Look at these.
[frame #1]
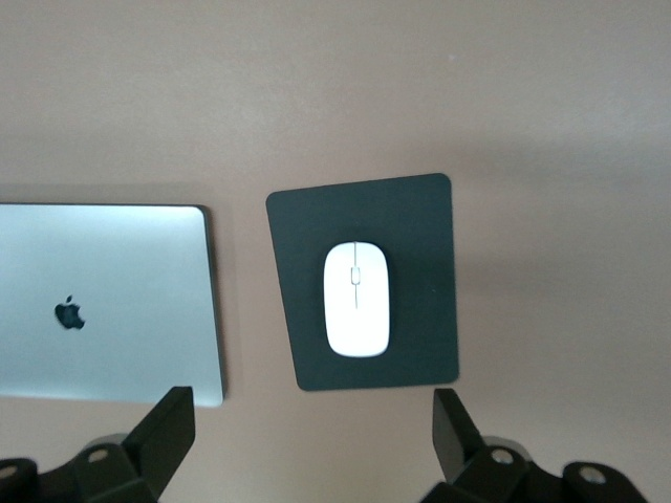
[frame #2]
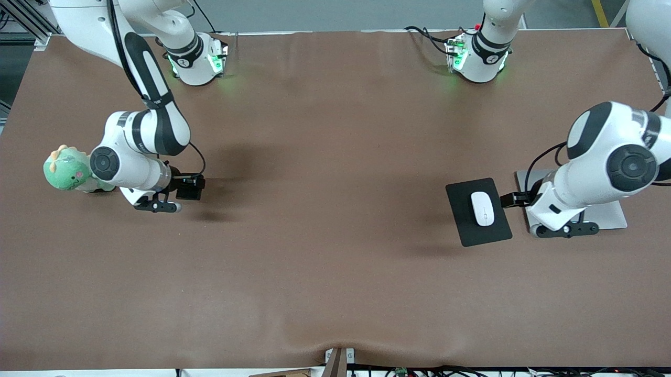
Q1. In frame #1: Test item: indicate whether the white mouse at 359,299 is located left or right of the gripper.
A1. Right, judging by the image.

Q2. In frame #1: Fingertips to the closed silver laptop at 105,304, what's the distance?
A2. It's 32 centimetres.

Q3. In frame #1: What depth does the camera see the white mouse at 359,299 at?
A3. The white mouse at 359,299 sits about 37 centimetres away.

